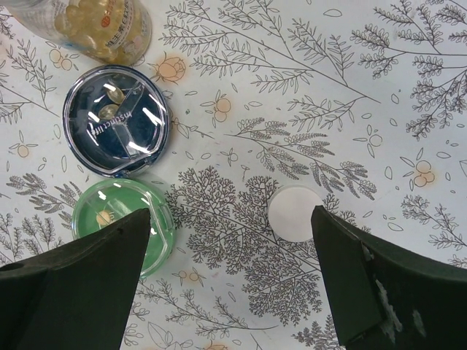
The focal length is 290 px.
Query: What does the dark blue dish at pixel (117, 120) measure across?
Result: roughly 0.07 metres
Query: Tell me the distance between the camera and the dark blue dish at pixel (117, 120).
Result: roughly 0.19 metres
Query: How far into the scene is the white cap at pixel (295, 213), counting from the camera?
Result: roughly 0.19 metres
